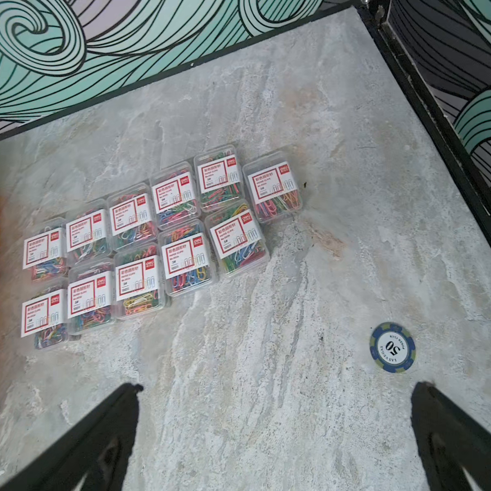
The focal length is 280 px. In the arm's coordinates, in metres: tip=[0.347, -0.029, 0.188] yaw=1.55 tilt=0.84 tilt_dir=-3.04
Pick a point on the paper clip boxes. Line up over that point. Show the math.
Paper clip boxes: pixel (186, 257)
Where the gripper would land: (295, 373)
Offset right in the image ≈ -0.111 m
Offset up in the image ≈ 0.104 m
Image right, in the arm's axes = (cos(yaw), sin(yaw)) = (cos(1.55), sin(1.55)) = (0.021, 1.000)
Image up, in the arm's axes = (-sin(yaw), cos(yaw)) = (-1.000, 0.021)
Move = offset right * image right + offset up * image up = -0.111 * (0.021, 1.000) + 0.104 * (-1.000, 0.021) = (-0.106, -0.109) m
Target = tip + move = (0.347, -0.029) + (-0.106, -0.109) = (0.241, -0.138) m
Distance to move = sqrt((-0.106)^2 + (-0.109)^2) = 0.152 m
Lined up already (within 0.02 m)? 0.152 >= 0.02, so no
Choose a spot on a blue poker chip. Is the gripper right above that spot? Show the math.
Blue poker chip: pixel (392, 348)
Where the gripper would land: (295, 373)
Offset right in the image ≈ 0.090 m
Offset up in the image ≈ 0.022 m
Image right, in the arm's axes = (cos(yaw), sin(yaw)) = (cos(1.55), sin(1.55)) = (0.021, 1.000)
Image up, in the arm's axes = (-sin(yaw), cos(yaw)) = (-1.000, 0.021)
Move = offset right * image right + offset up * image up = 0.090 * (0.021, 1.000) + 0.022 * (-1.000, 0.021) = (-0.020, 0.090) m
Target = tip + move = (0.347, -0.029) + (-0.020, 0.090) = (0.327, 0.061) m
Distance to move = sqrt((-0.020)^2 + 0.090^2) = 0.092 m
Lined up (within 0.02 m)? 0.092 >= 0.02, so no
